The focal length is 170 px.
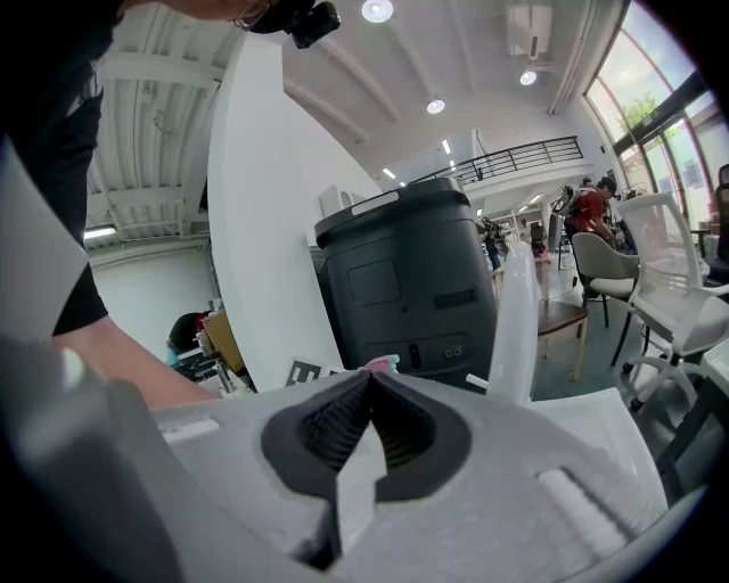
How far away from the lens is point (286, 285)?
0.446 m

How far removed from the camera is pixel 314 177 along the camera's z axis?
5.955ft

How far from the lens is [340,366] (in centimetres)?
55.9

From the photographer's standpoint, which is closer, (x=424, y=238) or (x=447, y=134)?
(x=424, y=238)

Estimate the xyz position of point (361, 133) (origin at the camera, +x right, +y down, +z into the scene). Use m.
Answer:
(-0.211, -4.751, 4.248)

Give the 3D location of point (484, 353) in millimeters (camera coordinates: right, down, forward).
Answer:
(345, 196, 437)

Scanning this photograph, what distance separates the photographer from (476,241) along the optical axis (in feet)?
1.441

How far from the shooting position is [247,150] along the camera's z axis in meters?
0.364

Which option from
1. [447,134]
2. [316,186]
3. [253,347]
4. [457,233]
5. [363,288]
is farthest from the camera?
[447,134]

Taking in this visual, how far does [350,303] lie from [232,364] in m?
1.227

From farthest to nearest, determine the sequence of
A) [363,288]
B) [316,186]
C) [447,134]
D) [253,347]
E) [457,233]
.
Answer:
[447,134]
[316,186]
[363,288]
[457,233]
[253,347]

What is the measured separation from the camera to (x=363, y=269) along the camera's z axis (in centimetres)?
51.8

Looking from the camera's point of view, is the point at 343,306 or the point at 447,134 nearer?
the point at 343,306

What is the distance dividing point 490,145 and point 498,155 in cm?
40.3

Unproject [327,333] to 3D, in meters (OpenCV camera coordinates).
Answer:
(-0.134, 0.147, 0.542)

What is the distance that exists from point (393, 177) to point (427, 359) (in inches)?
257.95

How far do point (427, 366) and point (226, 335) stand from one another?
1.399 meters

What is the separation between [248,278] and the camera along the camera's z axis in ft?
1.182

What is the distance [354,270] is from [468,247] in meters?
0.339

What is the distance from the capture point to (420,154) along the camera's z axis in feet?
15.075

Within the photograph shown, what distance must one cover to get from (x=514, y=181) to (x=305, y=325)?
5951 mm

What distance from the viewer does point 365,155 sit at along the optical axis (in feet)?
16.347

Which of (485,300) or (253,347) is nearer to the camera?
(253,347)
